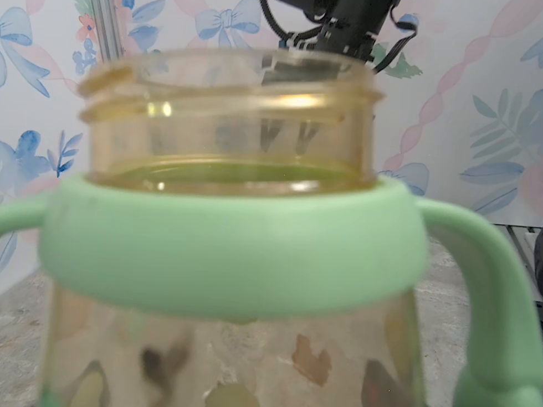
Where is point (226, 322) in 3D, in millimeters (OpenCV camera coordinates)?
(-6, 13, 45)

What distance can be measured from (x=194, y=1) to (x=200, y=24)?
4.3cm

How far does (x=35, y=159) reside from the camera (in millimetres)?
644

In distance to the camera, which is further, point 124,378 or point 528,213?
point 528,213

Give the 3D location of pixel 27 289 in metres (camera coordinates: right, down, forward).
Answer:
(-0.397, 0.131, 0.579)

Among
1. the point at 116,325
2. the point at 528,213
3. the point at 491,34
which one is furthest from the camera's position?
the point at 528,213

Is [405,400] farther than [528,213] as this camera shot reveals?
No

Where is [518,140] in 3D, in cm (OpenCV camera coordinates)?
(37.7, -9.4, 61.4)

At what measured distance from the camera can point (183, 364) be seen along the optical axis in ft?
0.153

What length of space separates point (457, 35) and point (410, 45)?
65mm

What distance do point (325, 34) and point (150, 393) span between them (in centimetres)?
38.2

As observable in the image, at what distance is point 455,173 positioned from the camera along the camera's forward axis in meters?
0.664

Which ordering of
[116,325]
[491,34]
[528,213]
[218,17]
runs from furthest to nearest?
[218,17] → [528,213] → [491,34] → [116,325]

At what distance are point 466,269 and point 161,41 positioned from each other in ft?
2.644

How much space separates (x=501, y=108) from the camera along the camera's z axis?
603 mm

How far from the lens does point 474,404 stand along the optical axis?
8.2 cm

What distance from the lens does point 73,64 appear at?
0.706 meters

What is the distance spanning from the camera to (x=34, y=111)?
0.632m

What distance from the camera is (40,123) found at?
2.122 ft

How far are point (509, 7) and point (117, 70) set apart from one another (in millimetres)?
652

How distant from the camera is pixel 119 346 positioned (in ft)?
0.152

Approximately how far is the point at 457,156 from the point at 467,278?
25.15 inches
